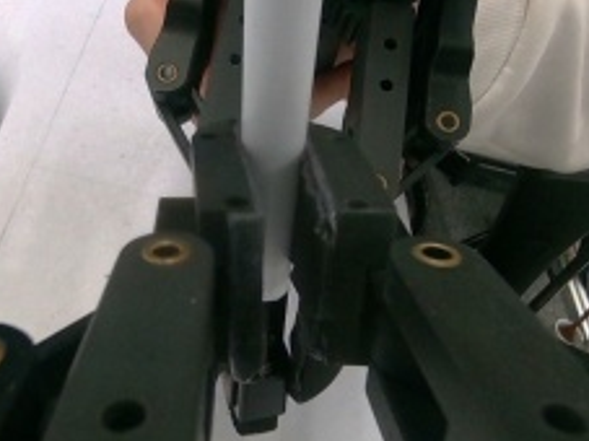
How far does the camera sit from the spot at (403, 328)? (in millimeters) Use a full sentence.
The spot at (403, 328) lies at roughly 71 mm from the camera.
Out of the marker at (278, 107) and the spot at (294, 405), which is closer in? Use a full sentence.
In the depth comparison of the marker at (278, 107) and the spot at (294, 405), the closer one is the marker at (278, 107).
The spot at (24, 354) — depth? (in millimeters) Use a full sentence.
Seen from the camera, the spot at (24, 354) lies at a depth of 58 mm.
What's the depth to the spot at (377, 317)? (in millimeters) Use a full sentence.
The z-distance from the camera to the spot at (377, 317) is 86 mm.
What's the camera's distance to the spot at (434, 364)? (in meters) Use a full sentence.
The camera sees the spot at (434, 364) at a depth of 0.062 m.
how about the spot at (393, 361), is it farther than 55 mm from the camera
Yes
